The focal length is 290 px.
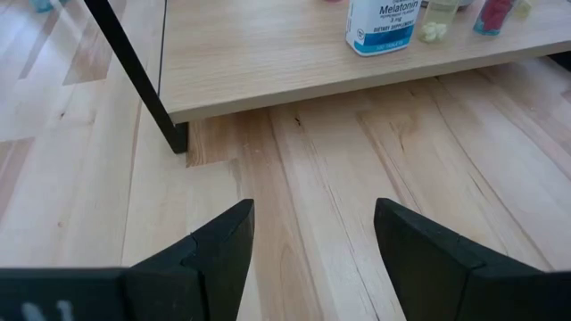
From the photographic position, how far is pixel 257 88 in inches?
9.00

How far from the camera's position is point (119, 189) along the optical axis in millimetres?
231

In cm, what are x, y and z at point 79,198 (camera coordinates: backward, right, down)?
(-22.6, -16.7, 2.9)

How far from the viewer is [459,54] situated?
24.7cm

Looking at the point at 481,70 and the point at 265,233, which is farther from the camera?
the point at 481,70

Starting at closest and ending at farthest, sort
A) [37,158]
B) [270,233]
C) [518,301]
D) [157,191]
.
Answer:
[518,301] < [270,233] < [157,191] < [37,158]

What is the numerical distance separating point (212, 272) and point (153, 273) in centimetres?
2.4

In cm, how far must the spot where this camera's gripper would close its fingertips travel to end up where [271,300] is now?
9.8

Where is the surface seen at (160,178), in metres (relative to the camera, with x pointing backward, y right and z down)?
(-0.236, -0.107, 0.014)

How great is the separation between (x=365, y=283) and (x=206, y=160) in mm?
154

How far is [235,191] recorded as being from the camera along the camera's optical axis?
22.6 cm

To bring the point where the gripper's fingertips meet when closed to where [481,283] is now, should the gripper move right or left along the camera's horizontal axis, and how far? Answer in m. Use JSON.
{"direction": "right", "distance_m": 0.025}

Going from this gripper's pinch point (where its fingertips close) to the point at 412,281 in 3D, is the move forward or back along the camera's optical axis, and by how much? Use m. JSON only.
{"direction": "back", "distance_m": 0.030}

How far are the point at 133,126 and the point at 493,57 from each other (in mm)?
328

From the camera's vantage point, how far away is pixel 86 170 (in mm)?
243

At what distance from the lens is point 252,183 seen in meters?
0.230

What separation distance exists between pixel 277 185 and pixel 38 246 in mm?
173

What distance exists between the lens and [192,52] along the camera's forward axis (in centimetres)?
26.3

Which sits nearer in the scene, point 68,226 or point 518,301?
point 518,301

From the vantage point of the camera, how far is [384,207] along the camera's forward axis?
0.098 meters

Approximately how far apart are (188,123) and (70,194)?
0.356 feet

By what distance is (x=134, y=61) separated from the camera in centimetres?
18.1

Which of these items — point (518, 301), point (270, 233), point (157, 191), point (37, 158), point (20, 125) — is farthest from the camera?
point (20, 125)

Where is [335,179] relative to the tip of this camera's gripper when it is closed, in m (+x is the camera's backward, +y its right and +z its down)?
(-0.120, 0.023, -0.004)

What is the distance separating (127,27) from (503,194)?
0.460 meters

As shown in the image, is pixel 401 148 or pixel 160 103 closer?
pixel 160 103

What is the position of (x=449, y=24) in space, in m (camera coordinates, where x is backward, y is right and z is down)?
(-0.250, 0.135, -0.118)
